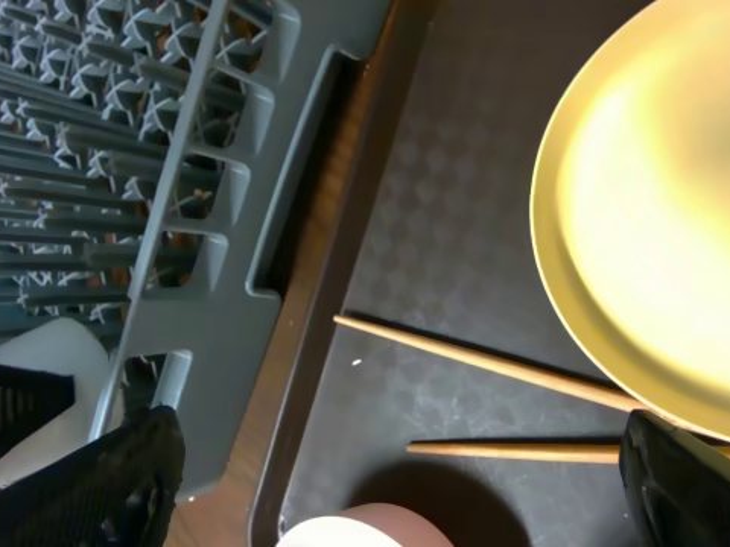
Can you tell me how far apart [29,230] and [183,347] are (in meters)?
0.225

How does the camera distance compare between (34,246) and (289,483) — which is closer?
(289,483)

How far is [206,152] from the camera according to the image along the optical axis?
9.36 inches

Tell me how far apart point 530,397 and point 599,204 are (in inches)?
3.85

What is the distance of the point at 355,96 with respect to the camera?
0.292 meters

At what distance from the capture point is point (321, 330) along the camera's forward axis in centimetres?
30.4

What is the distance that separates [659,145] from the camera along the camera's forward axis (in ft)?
0.674

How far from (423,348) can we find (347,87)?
160 mm

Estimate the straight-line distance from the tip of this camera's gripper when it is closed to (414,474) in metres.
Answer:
0.194

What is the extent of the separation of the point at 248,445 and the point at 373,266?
0.160 metres

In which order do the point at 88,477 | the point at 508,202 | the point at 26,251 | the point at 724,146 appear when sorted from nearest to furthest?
the point at 88,477 < the point at 724,146 < the point at 508,202 < the point at 26,251

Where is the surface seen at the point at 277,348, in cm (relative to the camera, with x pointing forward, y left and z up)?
(32.7, 5.6, -4.9)

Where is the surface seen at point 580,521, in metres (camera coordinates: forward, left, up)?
(0.224, -0.101, -0.117)

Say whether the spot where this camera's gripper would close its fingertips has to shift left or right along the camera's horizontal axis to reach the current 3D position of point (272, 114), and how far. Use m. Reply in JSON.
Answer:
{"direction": "left", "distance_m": 0.052}

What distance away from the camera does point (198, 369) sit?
0.295 metres

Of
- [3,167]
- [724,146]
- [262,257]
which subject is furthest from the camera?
[3,167]

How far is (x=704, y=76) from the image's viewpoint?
0.195 m

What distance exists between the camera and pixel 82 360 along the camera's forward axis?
27.8cm

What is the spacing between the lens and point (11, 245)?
0.403m

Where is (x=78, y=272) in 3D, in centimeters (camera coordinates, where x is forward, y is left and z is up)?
(38.9, 21.8, 0.1)

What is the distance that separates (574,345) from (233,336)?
19.4 cm

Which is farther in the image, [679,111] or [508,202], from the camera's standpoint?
[508,202]

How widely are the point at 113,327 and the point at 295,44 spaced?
7.93 inches

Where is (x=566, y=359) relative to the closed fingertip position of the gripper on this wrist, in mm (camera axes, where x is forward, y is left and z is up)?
(133, -90, -6)

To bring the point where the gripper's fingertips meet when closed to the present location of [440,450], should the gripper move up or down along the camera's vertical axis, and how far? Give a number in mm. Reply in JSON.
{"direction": "down", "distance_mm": 60}

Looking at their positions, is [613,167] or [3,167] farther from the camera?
[3,167]

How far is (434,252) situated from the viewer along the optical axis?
0.869 ft
